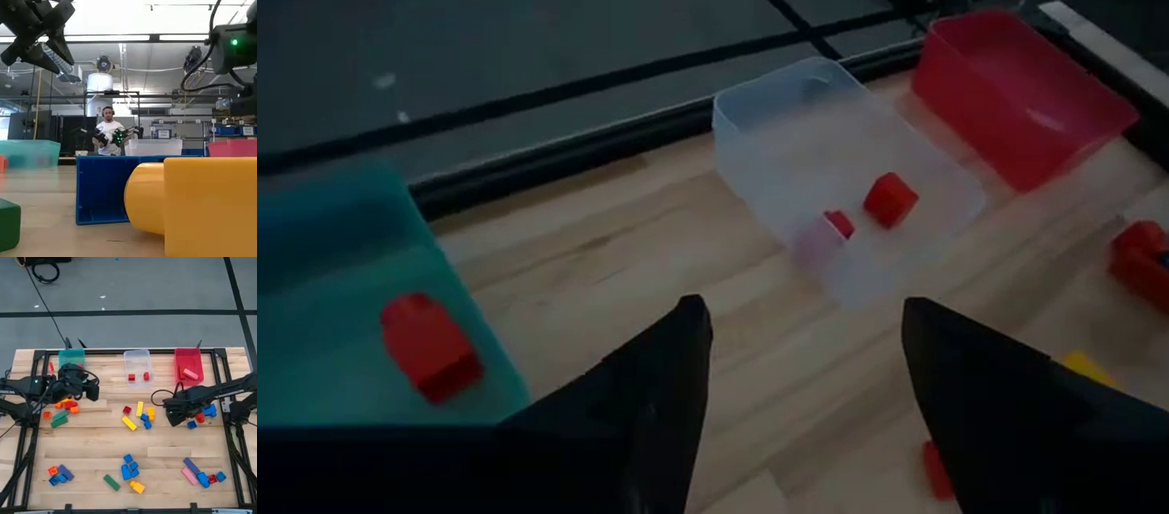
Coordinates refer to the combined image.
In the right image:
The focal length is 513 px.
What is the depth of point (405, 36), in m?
1.64
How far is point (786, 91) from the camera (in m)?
0.43
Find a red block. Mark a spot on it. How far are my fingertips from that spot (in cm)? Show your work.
Where the fingertips would meet: at (813, 323), depth ≈ 11.0 cm
Red block: at (428, 345), depth ≈ 26.5 cm
Ahead = object depth - fingertip depth = 26.5 - 11.0 = 15.5 cm
Right of the fingertips ≈ -18.7 cm
Down from the fingertips ≈ 3.9 cm
Distance = √(ahead² + right² + down²) = √(15.5² + (-18.7)² + 3.9²) = 24.6 cm
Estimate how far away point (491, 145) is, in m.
1.43
